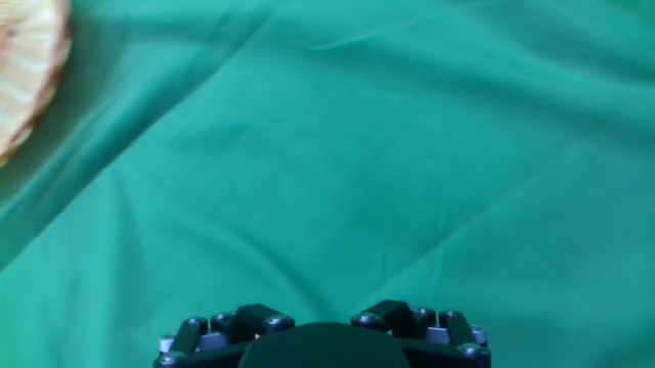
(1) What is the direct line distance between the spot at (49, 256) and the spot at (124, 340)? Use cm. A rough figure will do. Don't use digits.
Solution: Eight centimetres
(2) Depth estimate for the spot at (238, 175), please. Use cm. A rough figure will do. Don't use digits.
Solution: Thirty-one centimetres
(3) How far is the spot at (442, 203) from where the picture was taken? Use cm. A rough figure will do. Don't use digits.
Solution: Twenty-nine centimetres
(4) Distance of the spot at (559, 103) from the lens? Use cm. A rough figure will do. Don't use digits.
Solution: Twenty-nine centimetres
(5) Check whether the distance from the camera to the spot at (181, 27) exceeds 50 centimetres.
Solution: Nope
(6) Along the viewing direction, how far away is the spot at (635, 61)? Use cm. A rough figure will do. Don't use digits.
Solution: Twenty-eight centimetres
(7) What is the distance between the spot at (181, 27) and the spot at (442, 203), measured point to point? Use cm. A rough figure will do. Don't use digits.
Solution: Twenty-one centimetres
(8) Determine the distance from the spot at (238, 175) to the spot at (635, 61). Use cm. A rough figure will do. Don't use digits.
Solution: Twenty-six centimetres
